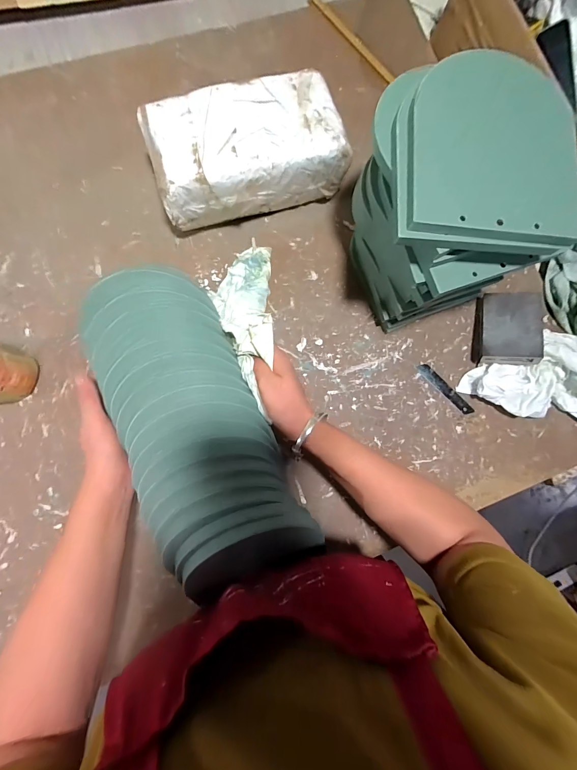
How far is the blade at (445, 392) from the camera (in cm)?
45.8
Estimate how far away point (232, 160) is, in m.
0.37
